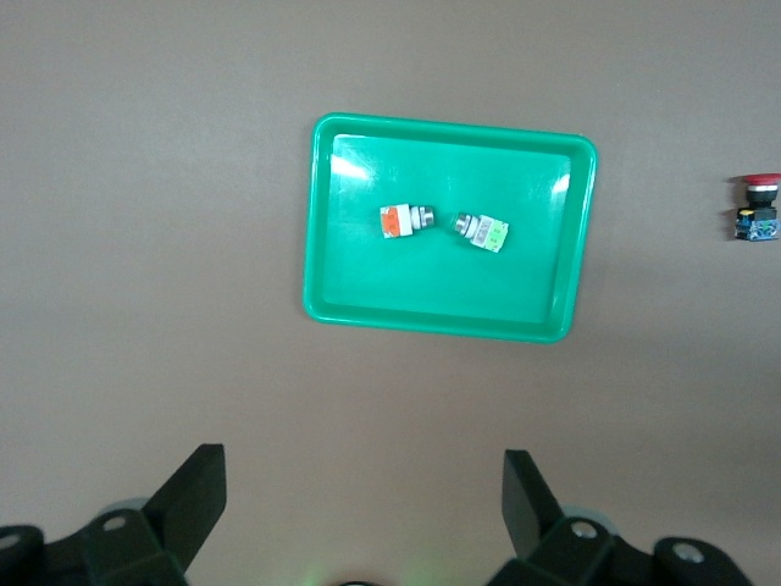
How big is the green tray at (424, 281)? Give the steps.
Real size ≈ 33.8 cm
Opposite edges: (309, 215), (583, 241)
Size in the image = √((583 - 309)² + (241 - 215)²) = 275 px
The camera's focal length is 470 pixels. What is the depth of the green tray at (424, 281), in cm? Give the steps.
Depth = focal length × real size / size in the image = 470 × 33.8 / 275 = 57.8 cm
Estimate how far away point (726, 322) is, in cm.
61.6
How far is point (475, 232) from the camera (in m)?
0.57
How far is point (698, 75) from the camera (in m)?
0.56
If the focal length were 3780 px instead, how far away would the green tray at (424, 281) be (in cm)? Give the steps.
Depth = focal length × real size / size in the image = 3780 × 33.8 / 275 = 464.6 cm
